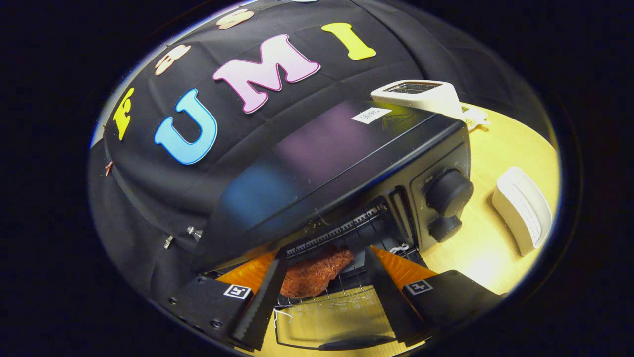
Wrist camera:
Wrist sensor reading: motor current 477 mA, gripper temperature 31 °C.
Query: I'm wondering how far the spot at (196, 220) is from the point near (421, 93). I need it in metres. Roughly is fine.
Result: 1.03 m
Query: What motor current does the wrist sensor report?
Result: The motor current is 477 mA.
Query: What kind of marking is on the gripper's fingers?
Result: Small black-and-white square markers
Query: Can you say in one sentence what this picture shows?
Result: A fisheye view shows a gripper reaching a browned piece of food at the front of a black toaster oven on a yellowish surface, with colourful letters on a dark cloth behind it.
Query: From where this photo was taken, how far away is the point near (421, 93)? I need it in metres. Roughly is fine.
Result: 0.18 m
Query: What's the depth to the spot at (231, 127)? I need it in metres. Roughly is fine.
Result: 0.52 m
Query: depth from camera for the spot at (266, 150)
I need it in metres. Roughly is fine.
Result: 0.60 m
